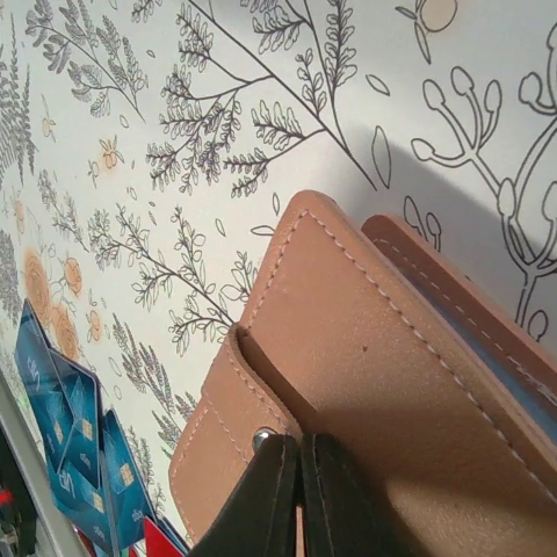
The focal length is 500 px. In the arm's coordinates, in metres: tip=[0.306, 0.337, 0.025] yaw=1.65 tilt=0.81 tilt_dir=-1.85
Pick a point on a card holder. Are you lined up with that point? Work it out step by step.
Card holder: pixel (344, 356)
Where the gripper would land if lowered vertically: (367, 427)
Gap right in the picture ≈ 0.009 m (measured parallel to the ground, though from here the point appears left of the landing spot)
Gap up in the picture ≈ 0.022 m
Picture right, in the arm's axes = (cos(yaw), sin(yaw)) = (cos(1.65), sin(1.65)) = (-0.079, 0.997)
Picture up, in the arm's axes = (-sin(yaw), cos(yaw)) = (-0.997, -0.079)
Move = gap right · picture right + gap up · picture up = 0.009 · (-0.079, 0.997) + 0.022 · (-0.997, -0.079) = (-0.023, 0.007) m
Target = tip + move = (0.306, 0.337) + (-0.023, 0.007) = (0.283, 0.344) m
Distance to move = √((-0.023)² + 0.007²) = 0.024 m
Lined up (within 0.02 m)? 0.024 ≥ 0.02, so no
